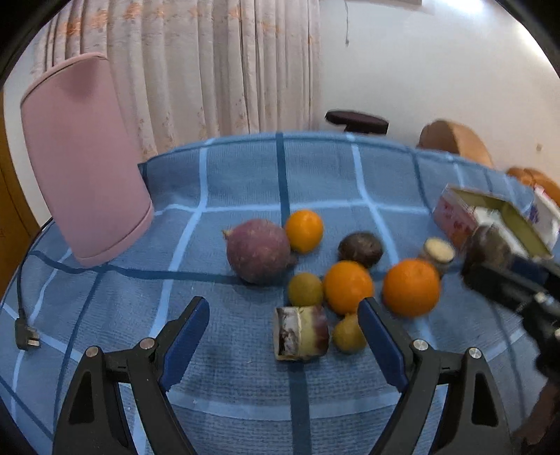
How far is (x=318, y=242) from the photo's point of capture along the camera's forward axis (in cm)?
19.1

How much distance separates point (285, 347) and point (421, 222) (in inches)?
8.94

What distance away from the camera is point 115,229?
18.3 cm

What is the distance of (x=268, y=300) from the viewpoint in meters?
0.158

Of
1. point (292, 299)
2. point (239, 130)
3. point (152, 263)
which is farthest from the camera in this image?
point (239, 130)

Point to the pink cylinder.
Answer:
(83,174)

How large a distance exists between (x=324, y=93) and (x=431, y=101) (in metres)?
1.231

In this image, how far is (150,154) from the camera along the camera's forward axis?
739mm

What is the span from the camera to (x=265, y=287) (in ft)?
0.548

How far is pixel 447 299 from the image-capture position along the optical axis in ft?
0.486

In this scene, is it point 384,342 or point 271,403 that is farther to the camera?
point 271,403

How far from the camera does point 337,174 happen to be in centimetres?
26.5

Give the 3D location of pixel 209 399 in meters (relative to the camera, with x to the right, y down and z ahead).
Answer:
(-0.044, 0.097, 0.101)

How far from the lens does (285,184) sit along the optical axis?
0.259 m

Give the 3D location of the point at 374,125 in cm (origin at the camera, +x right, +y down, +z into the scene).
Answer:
(82.9, -103.9, 160.4)

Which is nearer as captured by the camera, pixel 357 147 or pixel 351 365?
pixel 351 365

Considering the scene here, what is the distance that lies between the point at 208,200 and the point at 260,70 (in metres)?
1.331

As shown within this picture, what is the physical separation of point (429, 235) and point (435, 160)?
0.542 ft
